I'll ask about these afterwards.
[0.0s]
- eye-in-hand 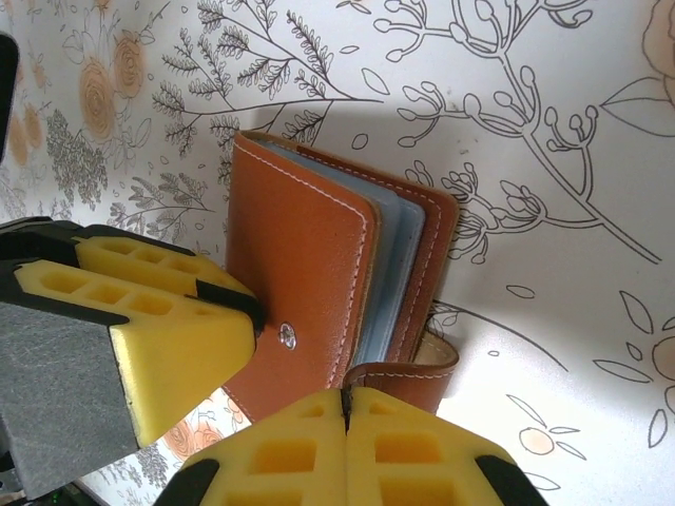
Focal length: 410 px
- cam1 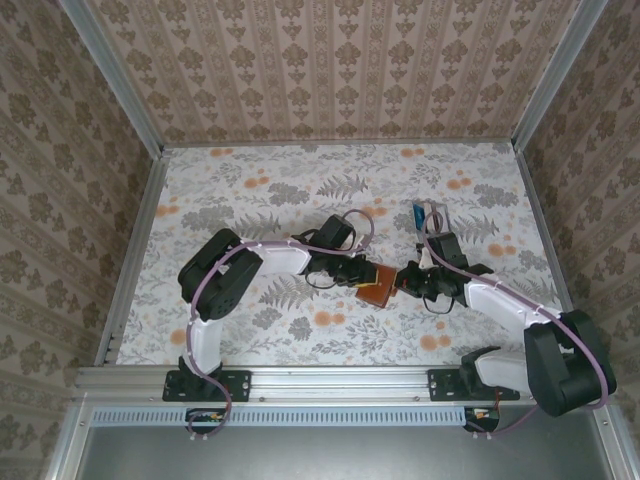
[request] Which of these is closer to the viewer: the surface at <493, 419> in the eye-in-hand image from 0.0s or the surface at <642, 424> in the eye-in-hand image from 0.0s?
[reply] surface at <642, 424> in the eye-in-hand image from 0.0s
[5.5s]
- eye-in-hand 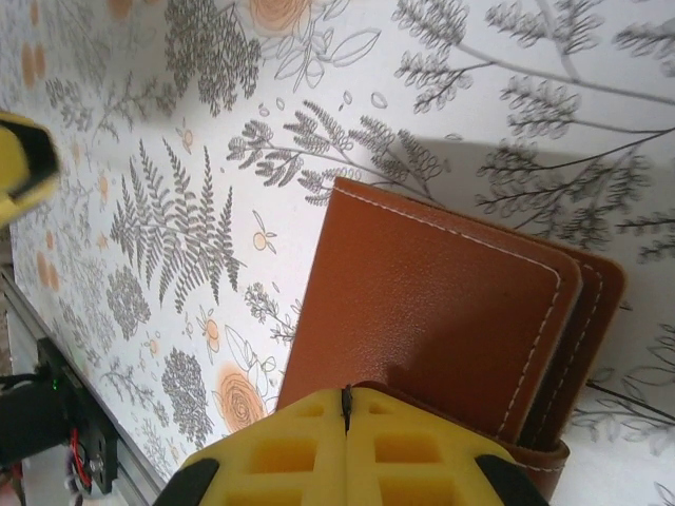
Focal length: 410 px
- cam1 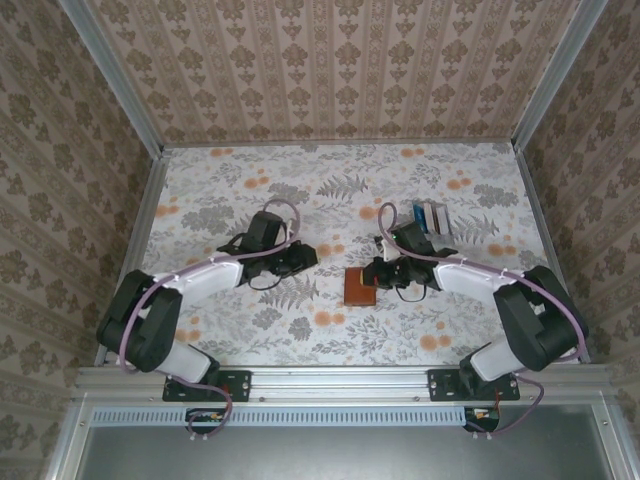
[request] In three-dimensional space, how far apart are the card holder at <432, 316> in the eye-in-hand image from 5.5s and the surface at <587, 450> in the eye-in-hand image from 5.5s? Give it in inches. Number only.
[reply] 2.2
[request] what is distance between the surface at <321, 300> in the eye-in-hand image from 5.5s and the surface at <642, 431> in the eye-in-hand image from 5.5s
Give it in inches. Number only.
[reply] 3.3
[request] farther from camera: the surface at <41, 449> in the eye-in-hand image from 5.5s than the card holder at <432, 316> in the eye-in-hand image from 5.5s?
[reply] Yes.
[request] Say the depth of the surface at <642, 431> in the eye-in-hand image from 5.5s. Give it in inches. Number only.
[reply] 3.7
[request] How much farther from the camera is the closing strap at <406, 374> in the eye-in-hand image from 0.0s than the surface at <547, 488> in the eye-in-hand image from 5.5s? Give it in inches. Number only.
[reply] 0.8
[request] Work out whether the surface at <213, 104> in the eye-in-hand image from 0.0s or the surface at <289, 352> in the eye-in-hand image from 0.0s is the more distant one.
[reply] surface at <213, 104> in the eye-in-hand image from 0.0s
